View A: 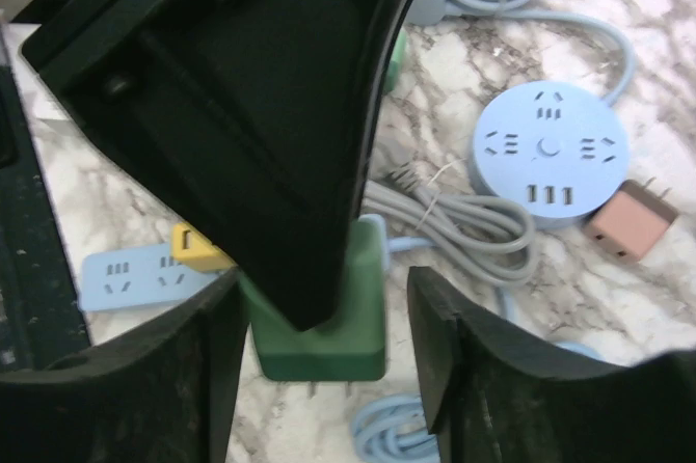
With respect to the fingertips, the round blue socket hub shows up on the right side of the frame.
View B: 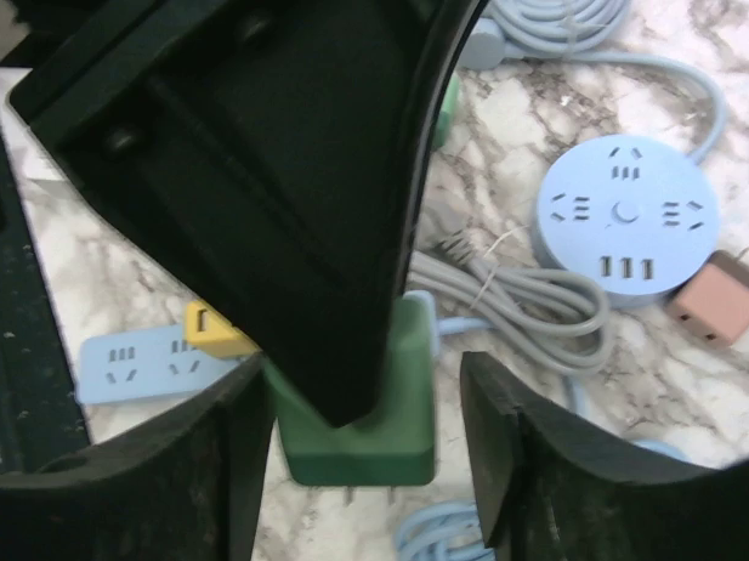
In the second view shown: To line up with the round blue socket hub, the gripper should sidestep right.
